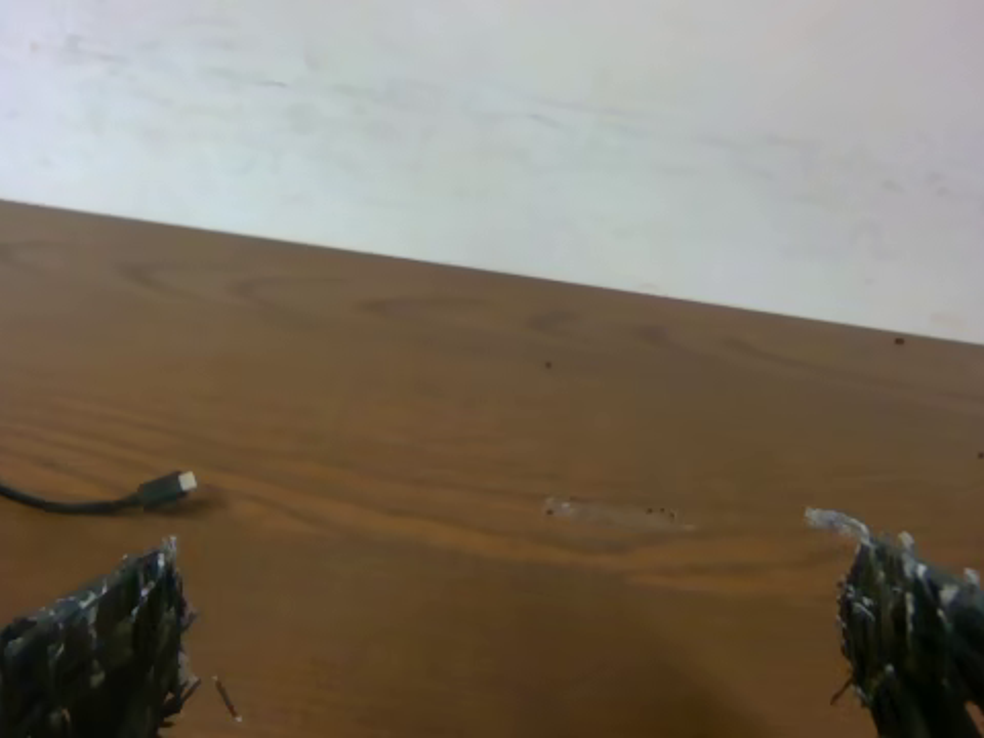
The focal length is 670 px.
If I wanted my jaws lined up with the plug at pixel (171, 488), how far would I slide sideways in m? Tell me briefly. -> Should be 0.158 metres left.
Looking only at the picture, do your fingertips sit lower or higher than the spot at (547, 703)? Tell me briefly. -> In the picture, the fingertips appear higher than the spot at (547, 703).
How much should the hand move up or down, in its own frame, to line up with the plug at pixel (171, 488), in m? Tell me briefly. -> It's 0.114 metres down in the gripper's frame.
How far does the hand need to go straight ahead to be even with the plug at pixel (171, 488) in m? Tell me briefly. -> Approx. 0.191 metres.
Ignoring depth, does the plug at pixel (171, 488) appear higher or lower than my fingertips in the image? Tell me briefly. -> The plug at pixel (171, 488) is higher in the image.
